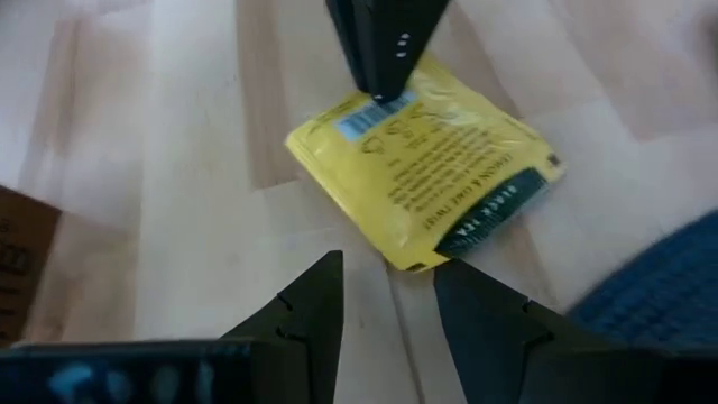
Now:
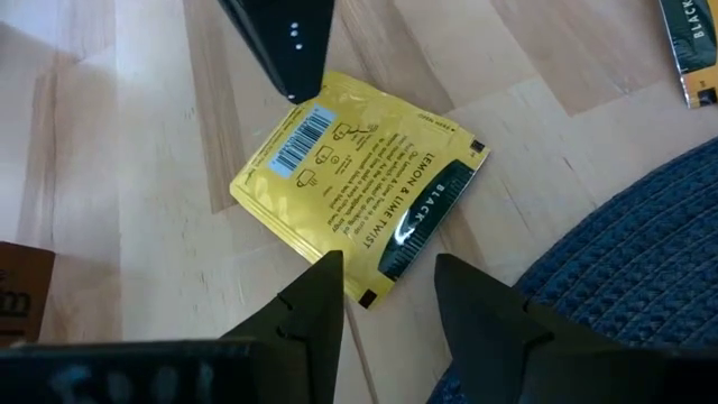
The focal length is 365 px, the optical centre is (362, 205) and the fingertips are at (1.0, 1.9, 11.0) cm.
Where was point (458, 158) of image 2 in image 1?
[534, 166]
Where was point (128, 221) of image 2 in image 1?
[152, 187]
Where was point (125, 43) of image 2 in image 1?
[162, 3]
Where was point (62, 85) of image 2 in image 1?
[85, 34]
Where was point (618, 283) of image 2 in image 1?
[688, 311]
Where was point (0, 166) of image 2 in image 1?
[1, 111]
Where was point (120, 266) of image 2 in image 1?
[139, 232]
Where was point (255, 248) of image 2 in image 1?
[299, 231]
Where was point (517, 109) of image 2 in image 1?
[586, 129]
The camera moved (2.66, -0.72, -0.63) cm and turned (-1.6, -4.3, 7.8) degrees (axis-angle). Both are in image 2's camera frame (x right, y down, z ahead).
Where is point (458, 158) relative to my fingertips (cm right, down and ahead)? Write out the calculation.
Same point in image 1: (534, 166)
Lens distortion: small
With the camera's turn undone = (534, 166) rotated by (1.6, 4.3, -7.8) degrees = (562, 128)
Parallax in x = 562 - 458 = 104 px
Pixels from centre = 562 - 362 = 200 px
Depth = (focal length * move right - pixels from centre * move ahead) / parallax = (365 * 2.66 - 200 * (-0.63)) / 104 = (970.9 - (-126)) / 104 = 1096.9 / 104 = 10.5 cm
Right of the camera = (x - centre x) * depth / focal length = (458 - 362) * 10.5 / 365 = 2.8 cm
Down from the camera = (y - centre y) * depth / focal length = (158 - 205) * 10.5 / 365 = -1.4 cm
Offset = (right, down, depth) - fingertips = (2.8, -1.4, 10.5) - (1.0, 1.9, 11.0) = (1.8, -3.3, -0.5) cm
Is that point where the fingertips would close? no
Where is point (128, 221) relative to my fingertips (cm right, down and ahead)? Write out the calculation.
Same point in image 1: (152, 187)
Lens distortion: small
With the camera's turn undone = (152, 187) rotated by (1.6, 4.3, -7.8) degrees = (186, 203)
Parallax in x = 186 - 128 = 58 px
Pixels from centre = 186 - 362 = -176 px
Depth = (focal length * move right - pixels from centre * move ahead) / parallax = (365 * 2.66 - (-176) * (-0.63)) / 58 = (970.9 - 110.88) / 58 = 860.02 / 58 = 14.8 cm
Right of the camera = (x - centre x) * depth / focal length = (128 - 362) * 14.8 / 365 = -9.5 cm
Down from the camera = (y - centre y) * depth / focal length = (221 - 205) * 14.8 / 365 = 0.6 cm
Offset = (right, down, depth) - fingertips = (-9.5, 0.6, 14.8) - (1.0, 1.9, 11.0) = (-10.5, -1.3, 3.8) cm
Is that point where the fingertips would close? no
